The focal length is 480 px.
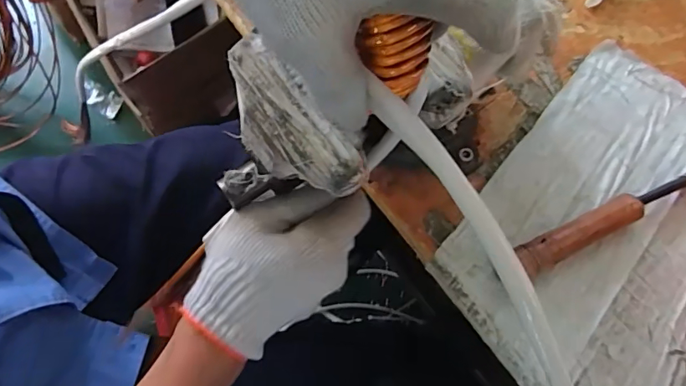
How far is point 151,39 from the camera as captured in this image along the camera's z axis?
97.9 cm

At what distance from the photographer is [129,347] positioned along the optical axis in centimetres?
48.2

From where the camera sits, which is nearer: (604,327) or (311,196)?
(311,196)

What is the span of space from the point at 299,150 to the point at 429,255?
0.159 metres

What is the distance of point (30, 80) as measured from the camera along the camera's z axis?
45.90 inches

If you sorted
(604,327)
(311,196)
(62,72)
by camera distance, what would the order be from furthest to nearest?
(62,72) > (604,327) > (311,196)

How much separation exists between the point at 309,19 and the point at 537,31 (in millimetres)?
203

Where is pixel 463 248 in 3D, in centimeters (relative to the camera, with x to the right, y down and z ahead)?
(9.1, 4.1, 37.2)

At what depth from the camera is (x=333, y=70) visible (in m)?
0.195

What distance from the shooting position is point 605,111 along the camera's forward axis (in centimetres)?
42.7

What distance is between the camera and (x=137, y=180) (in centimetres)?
48.1

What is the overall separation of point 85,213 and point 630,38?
552 mm

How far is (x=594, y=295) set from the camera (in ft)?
1.208

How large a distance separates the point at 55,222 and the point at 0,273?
0.074 m

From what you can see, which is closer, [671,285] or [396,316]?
[671,285]

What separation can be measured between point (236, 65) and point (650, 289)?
34.3 cm

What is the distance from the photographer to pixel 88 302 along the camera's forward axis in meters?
0.476

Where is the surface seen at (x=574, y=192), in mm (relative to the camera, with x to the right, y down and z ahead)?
(184, -1, 396)

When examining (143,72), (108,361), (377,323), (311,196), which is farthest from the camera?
(377,323)

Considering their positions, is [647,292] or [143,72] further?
[143,72]

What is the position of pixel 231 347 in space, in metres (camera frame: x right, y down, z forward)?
(-0.068, 0.093, 0.290)

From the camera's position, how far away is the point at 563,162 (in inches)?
15.91

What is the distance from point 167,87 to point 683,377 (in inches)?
36.71
